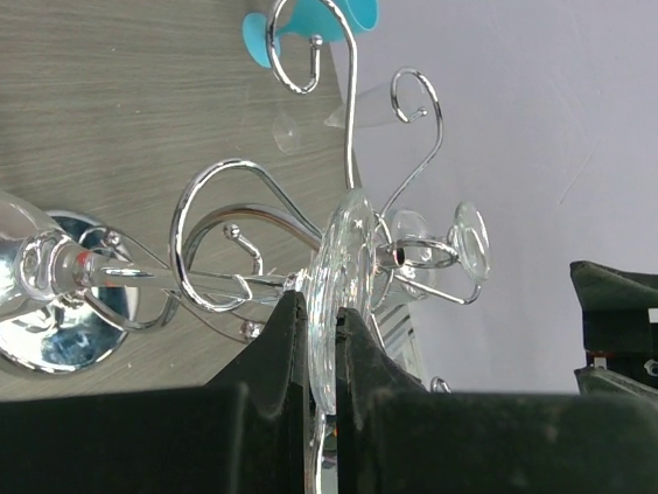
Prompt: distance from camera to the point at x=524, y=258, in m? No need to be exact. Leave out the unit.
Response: 0.81

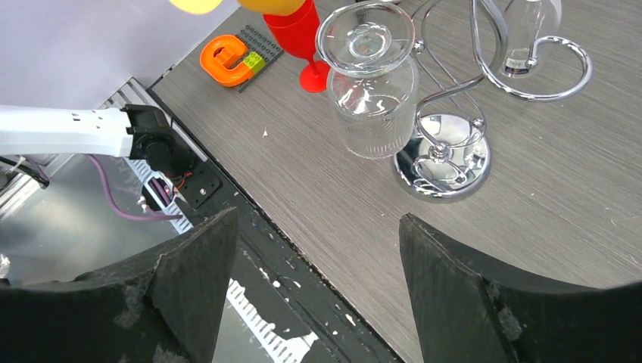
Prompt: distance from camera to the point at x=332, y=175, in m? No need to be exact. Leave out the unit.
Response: 0.55

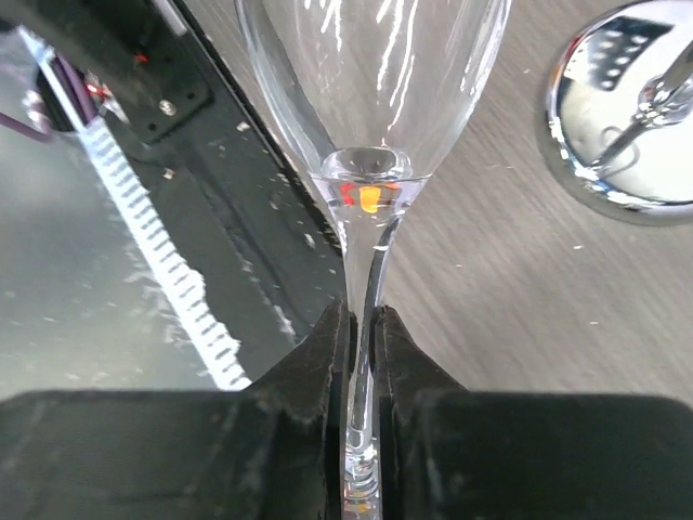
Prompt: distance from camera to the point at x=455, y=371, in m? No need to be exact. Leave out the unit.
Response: 0.31

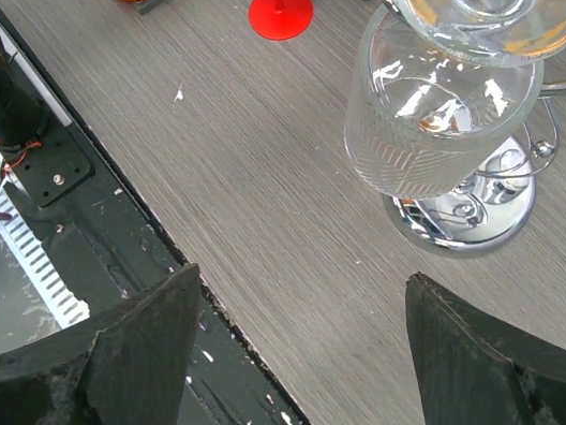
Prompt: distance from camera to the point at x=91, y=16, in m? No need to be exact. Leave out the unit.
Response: 0.57

